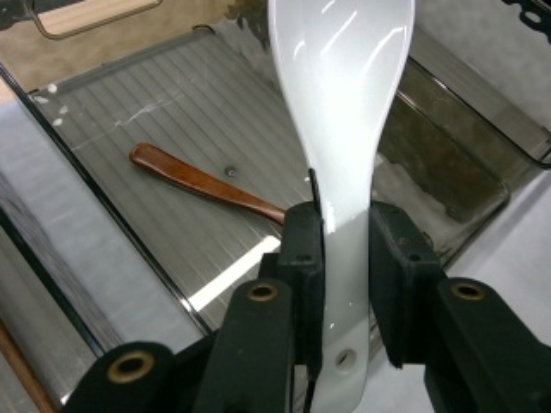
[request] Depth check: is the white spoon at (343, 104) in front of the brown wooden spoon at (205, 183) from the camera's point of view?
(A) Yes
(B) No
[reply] A
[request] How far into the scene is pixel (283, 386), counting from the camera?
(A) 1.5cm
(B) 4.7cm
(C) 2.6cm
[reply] B
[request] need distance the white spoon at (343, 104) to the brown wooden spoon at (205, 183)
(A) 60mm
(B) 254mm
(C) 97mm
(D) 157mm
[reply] D
